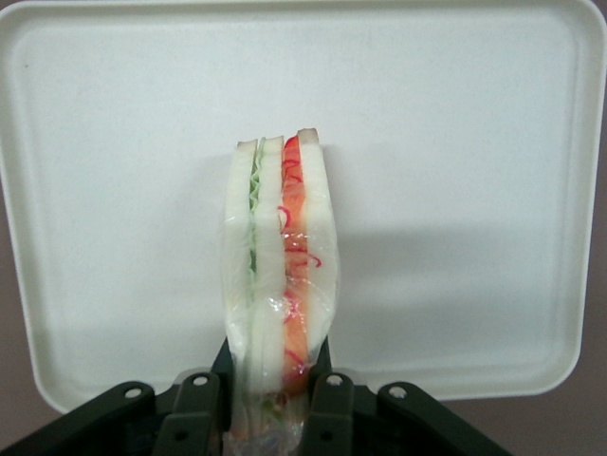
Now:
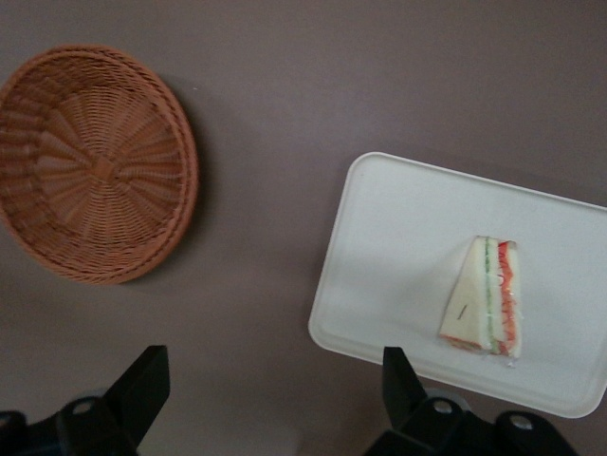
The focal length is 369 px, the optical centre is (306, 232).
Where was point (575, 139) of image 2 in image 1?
out of view
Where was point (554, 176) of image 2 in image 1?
out of view
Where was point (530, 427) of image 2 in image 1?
on the gripper
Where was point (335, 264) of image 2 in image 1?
[50, 256]
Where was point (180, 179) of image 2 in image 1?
out of view
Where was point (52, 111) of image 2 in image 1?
out of view
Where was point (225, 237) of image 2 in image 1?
out of view
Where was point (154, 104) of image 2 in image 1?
out of view
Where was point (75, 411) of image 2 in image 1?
on the gripper
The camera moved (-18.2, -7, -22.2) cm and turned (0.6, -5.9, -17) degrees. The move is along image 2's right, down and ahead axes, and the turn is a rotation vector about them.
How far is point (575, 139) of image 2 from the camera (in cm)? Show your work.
Match in image 1: out of view, so can't triangulate
Depth ≈ 42.8 cm
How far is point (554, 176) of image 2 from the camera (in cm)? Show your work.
Match in image 1: out of view, so can't triangulate
Depth ≈ 43.6 cm
